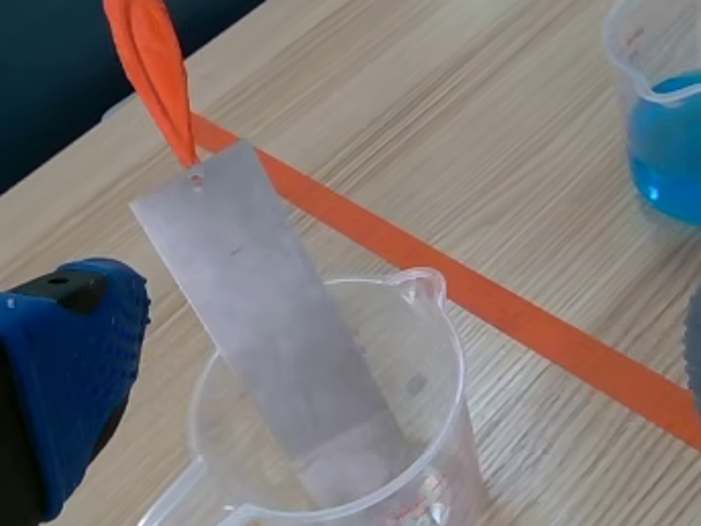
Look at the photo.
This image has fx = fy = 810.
camera to the spot at pixel [543, 314] distance pls
Measure in m.
0.355
is the camera less than 0.97 m away from the spot at pixel [35, 39]
Yes or no?
Yes
camera to the spot at pixel [589, 194] distance pls
Measure in m.
0.396
Quick one: depth of the spot at pixel [471, 514]? Measure in m.
0.280
Is the spot at pixel [241, 192] or the spot at pixel [155, 255] the nearer one?
spot at pixel [241, 192]
